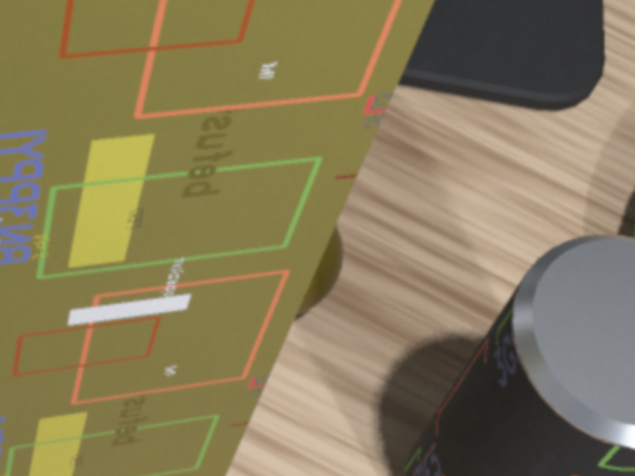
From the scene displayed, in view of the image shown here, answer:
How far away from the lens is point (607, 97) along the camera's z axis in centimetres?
66.6

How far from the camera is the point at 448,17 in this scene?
65.6 centimetres

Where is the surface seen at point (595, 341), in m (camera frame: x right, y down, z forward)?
(0.075, 0.028, 0.459)

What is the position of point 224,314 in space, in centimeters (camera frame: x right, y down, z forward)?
(-2.3, 1.9, 41.8)

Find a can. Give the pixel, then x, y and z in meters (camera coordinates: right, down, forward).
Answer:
[570,411], at (0.067, 0.046, 0.449)

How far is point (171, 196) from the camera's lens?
361mm

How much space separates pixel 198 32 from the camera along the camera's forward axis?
0.31 meters

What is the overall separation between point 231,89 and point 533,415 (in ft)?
0.55

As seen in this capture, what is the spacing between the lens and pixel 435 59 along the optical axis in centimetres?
64.3

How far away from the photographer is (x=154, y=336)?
0.42 metres

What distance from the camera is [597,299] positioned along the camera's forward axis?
1.528 ft

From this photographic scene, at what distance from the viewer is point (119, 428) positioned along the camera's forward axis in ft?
1.52

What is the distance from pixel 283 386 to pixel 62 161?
243 mm
